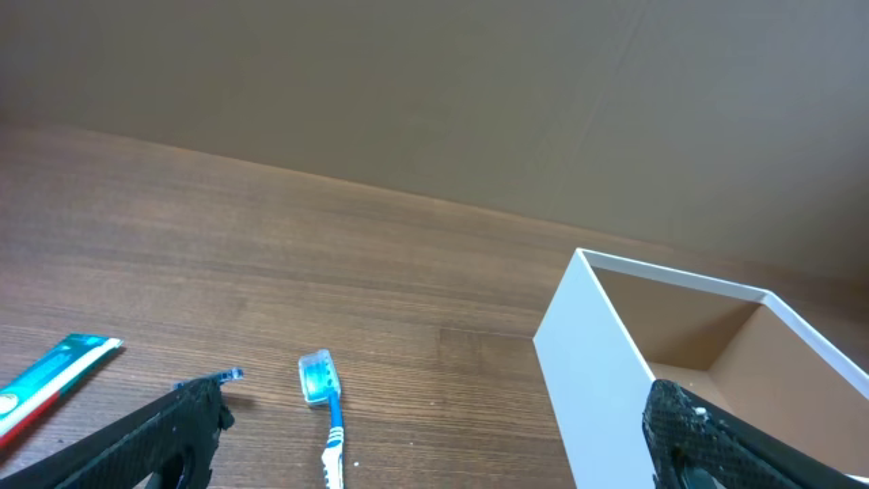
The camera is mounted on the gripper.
How far ahead along the tool axis is the teal toothpaste tube from the TCP? Reply in plain English. The forward distance from the fingertips along the tool axis to the teal toothpaste tube is 5.0 inches.
Along the gripper's pointing direction, how far is the fingertip plane from the blue razor? Reply in plain English. Counting only the direction the gripper points, the blue razor is ahead of the jaw tips by 6.1 inches.
Is the target, the teal toothpaste tube, left or right of where the fingers are? Reply in plain English. To center on the teal toothpaste tube, the arm must translate left.
Tell me whether the blue razor is left or right of the end effector. Reply in plain English. To center on the blue razor, the arm must translate left.
